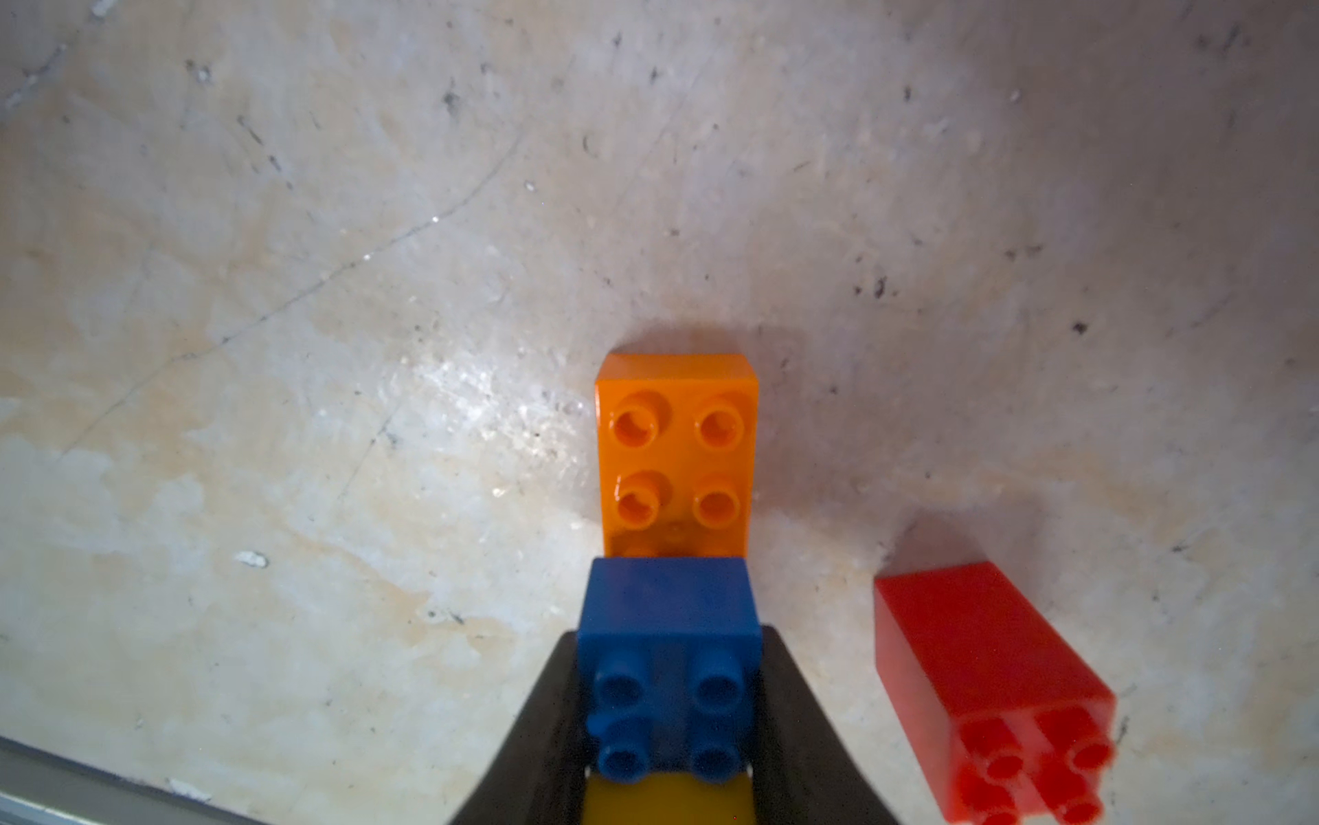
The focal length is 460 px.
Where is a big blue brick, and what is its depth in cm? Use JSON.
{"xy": [670, 625], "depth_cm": 8.0}
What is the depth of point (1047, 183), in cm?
9.2
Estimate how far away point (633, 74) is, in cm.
8.6
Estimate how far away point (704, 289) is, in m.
0.100
